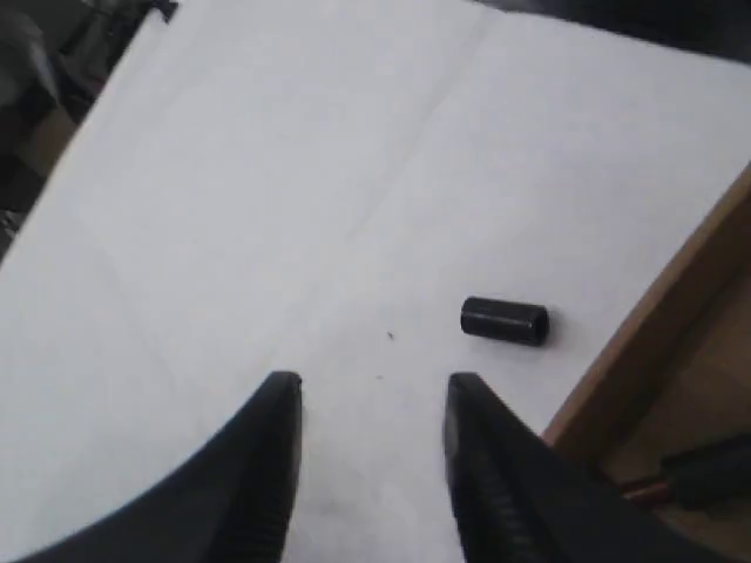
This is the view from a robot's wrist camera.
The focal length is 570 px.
**Actual length of the sleeve, please. Give it in millimeters.**
roughly 38 mm

**Let's figure out how wide the sleeve is. Give it in millimeters.**
roughly 17 mm

